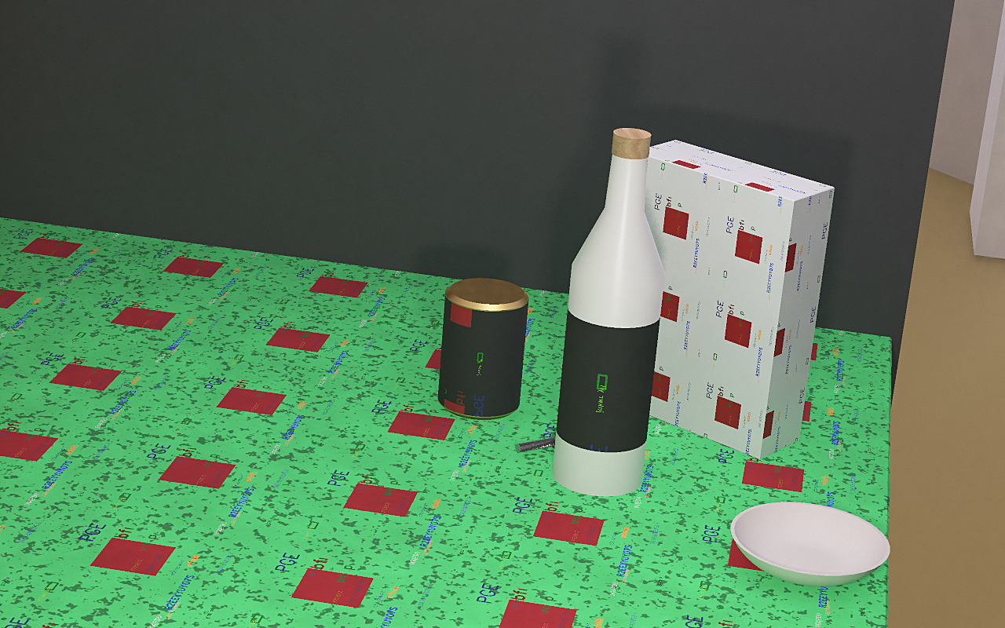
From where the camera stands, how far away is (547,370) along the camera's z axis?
6.474ft

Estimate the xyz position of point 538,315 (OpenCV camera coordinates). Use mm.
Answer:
(36, 1, 2109)

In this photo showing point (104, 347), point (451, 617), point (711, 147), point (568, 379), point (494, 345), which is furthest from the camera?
point (711, 147)

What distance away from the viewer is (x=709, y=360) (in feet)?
6.01

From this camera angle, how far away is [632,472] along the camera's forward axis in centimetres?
173.3

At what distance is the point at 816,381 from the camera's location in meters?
2.00

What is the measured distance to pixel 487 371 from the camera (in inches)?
72.20

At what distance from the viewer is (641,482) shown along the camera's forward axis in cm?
175.4

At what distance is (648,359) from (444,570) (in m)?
0.25

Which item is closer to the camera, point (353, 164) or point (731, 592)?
point (731, 592)

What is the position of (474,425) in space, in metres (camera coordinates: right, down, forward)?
(-0.025, 0.098, 1.843)

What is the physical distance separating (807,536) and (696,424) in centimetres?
21.5

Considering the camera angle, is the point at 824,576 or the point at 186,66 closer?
the point at 824,576

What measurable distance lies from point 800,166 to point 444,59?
373mm

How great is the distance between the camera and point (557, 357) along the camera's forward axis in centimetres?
200.6

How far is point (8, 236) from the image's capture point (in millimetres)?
2205

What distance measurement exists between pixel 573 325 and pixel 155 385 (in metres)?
0.41
